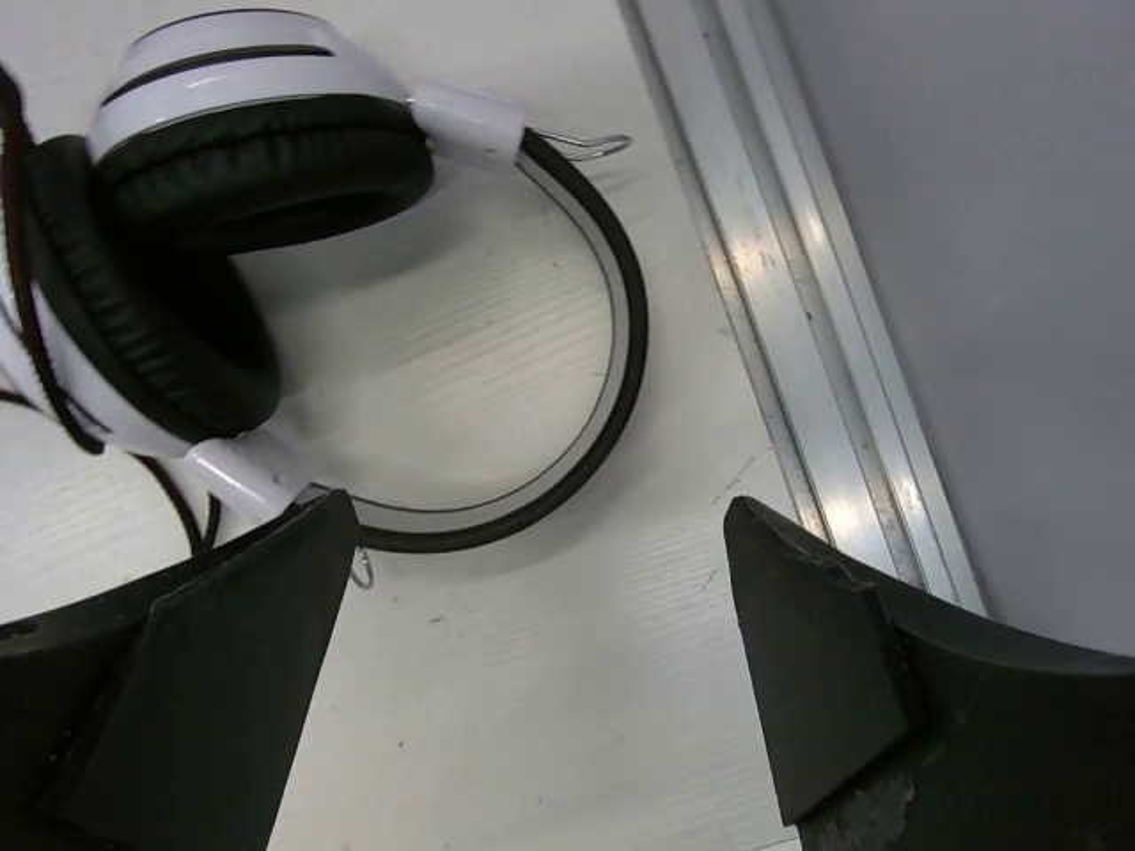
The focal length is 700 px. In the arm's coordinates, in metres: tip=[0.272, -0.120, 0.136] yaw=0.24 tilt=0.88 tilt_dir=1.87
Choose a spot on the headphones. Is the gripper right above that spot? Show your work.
Headphones: at (250, 132)
Going straight down, the gripper lands at: (568, 479)
Offset right in the picture: about -0.078 m
Offset up in the picture: about 0.094 m
Picture right, in the arm's axes = (cos(yaw), sin(yaw)) = (cos(0.24), sin(0.24)) = (0.971, 0.238)
Picture up, in the arm's axes = (-sin(yaw), cos(yaw)) = (-0.238, 0.971)
Move = offset right * picture right + offset up * picture up = -0.078 * (0.971, 0.238) + 0.094 * (-0.238, 0.971) = (-0.098, 0.073) m
Target = tip + move = (0.272, -0.120) + (-0.098, 0.073) = (0.174, -0.047) m
Distance to move = sqrt((-0.098)^2 + 0.073^2) = 0.122 m
Lined up (within 0.02 m)? 0.122 >= 0.02, so no
